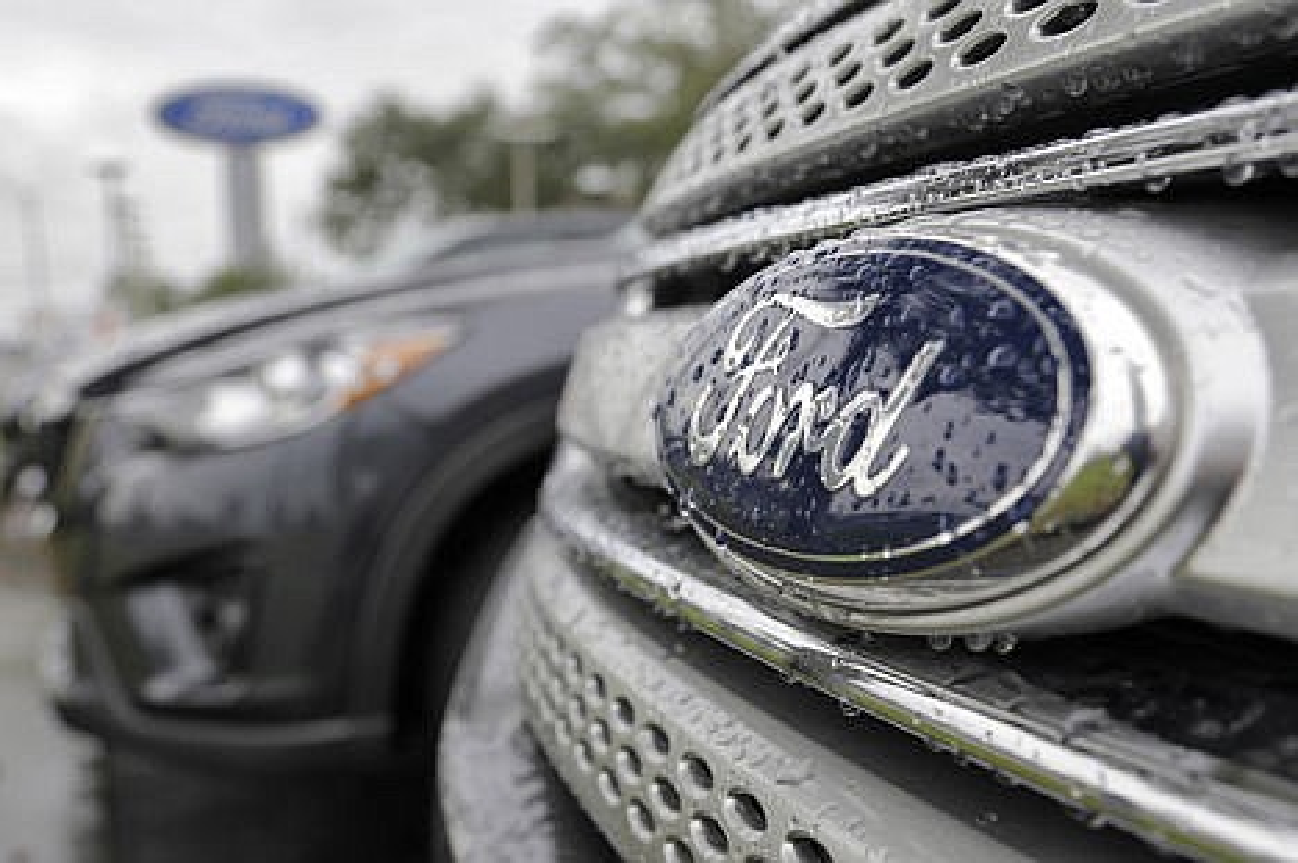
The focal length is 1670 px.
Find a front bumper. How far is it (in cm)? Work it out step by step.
Position in the image: (189, 733)
Edge pixels: (42, 672), (381, 761)
Size in pixels = √((381 - 42)² + (761 - 672)²) = 350 px
Actual size ≈ 79.7 cm
Depth = focal length · actual size / size in pixels = 1670 · 79.7 / 350 = 380.3 cm
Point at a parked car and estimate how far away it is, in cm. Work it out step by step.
Position in the image: (309, 498)
Edge pixels: (70, 720), (619, 215)
Size in pixels = √((619 - 70)² + (720 - 215)²) = 746 px
Actual size ≈ 172.0 cm
Depth = focal length · actual size / size in pixels = 1670 · 172.0 / 746 = 385.0 cm
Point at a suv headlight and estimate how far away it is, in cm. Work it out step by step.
Position in the image: (281, 389)
Edge pixels: (120, 417), (453, 342)
Size in pixels = √((453 - 120)² + (417 - 342)²) = 341 px
Actual size ≈ 79.1 cm
Depth = focal length · actual size / size in pixels = 1670 · 79.1 / 341 = 387.4 cm
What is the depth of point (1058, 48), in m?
2.104
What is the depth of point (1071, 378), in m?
1.926
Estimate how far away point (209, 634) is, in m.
3.757
